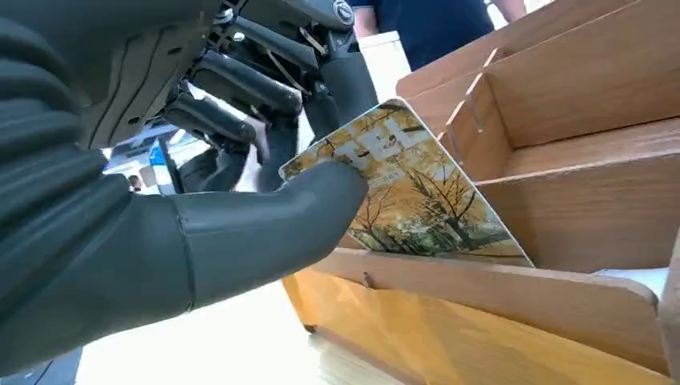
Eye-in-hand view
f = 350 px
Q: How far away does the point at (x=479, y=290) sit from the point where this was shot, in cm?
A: 9.8
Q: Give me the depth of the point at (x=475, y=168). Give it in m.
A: 0.184
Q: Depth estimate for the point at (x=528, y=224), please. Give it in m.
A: 0.115
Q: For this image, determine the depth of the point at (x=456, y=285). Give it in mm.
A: 105
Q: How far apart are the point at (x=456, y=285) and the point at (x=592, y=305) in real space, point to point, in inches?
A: 1.5
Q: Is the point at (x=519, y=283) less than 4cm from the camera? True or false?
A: False
